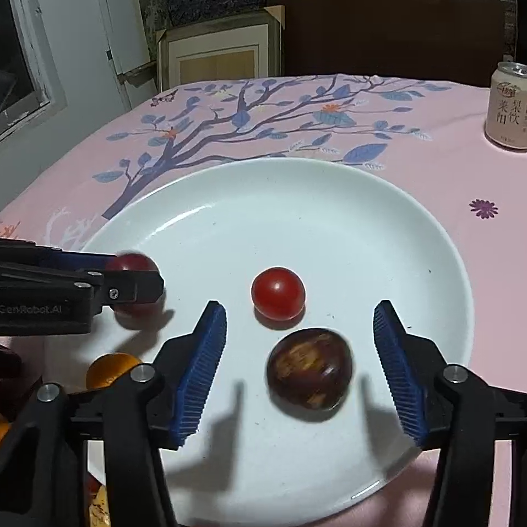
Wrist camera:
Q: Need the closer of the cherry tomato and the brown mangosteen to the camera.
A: The brown mangosteen
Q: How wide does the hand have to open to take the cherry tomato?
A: 3.0 cm
